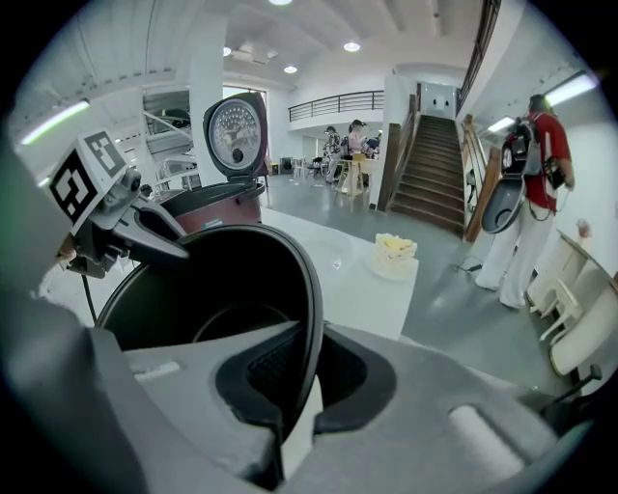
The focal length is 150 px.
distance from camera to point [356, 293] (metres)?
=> 0.297 m.
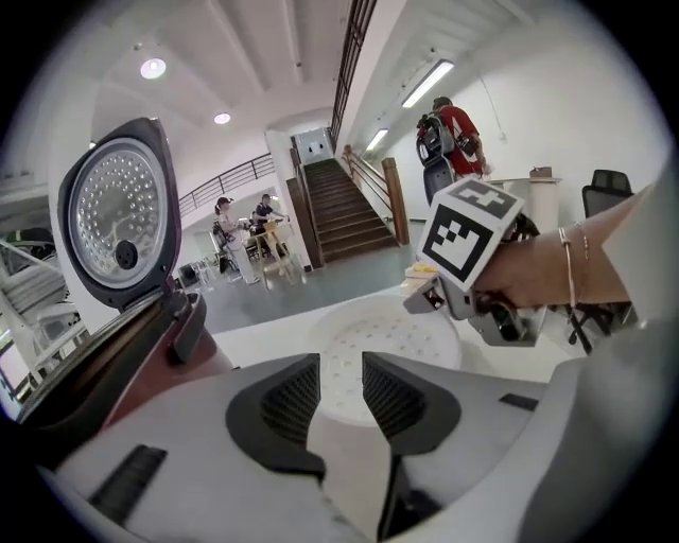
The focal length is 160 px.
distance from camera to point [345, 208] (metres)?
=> 3.140 m.
